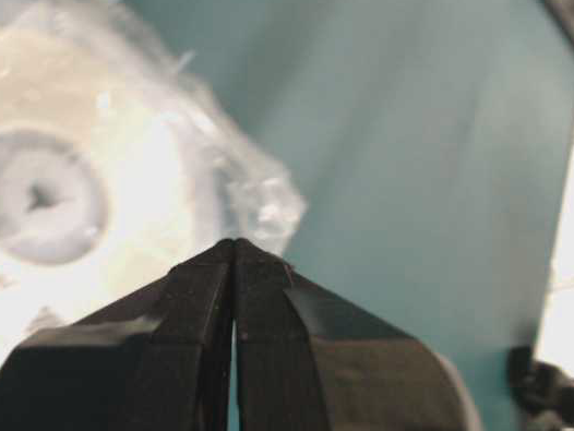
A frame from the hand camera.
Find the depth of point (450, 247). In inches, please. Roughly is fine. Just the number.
20
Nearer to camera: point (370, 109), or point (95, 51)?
point (95, 51)
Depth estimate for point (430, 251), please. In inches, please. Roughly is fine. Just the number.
20
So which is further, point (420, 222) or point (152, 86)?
point (420, 222)
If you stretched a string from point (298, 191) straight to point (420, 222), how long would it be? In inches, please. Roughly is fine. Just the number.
5
